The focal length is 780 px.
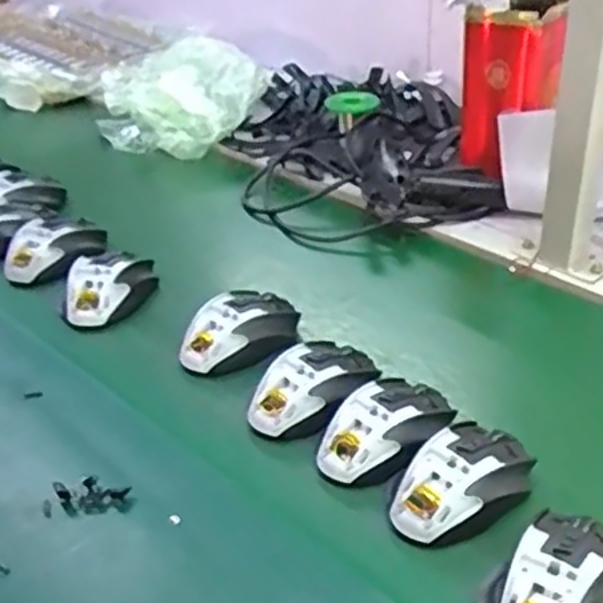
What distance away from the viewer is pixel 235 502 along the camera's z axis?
0.552 meters

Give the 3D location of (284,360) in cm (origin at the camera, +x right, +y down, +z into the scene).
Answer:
(-1.2, 4.9, 62.9)

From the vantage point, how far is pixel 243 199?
1006 millimetres

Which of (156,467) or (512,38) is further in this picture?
(512,38)

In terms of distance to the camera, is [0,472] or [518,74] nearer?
[0,472]

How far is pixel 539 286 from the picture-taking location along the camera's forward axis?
801 millimetres

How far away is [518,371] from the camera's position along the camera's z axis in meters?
0.841

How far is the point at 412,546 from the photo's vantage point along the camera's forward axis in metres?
0.498

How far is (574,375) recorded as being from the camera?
823 millimetres

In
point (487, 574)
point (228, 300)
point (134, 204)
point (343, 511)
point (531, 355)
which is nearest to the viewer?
point (487, 574)

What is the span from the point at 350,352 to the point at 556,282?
263mm

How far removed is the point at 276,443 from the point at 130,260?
0.968 feet

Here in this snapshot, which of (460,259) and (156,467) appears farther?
(460,259)

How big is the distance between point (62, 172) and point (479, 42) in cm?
68.5

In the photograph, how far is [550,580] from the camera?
1.396 feet

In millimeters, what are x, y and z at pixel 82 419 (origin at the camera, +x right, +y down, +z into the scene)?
(-172, 96, 627)

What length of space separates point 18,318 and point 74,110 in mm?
623

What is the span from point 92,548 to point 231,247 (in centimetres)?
48.0

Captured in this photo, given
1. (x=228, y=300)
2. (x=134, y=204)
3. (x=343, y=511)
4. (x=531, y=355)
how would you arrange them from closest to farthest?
(x=343, y=511), (x=228, y=300), (x=531, y=355), (x=134, y=204)

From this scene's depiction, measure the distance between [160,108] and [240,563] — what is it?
0.800 metres

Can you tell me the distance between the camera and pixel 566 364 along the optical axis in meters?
0.825

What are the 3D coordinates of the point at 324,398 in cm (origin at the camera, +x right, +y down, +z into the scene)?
(1.9, 7.7, 60.6)

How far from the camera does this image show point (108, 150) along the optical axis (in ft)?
3.893
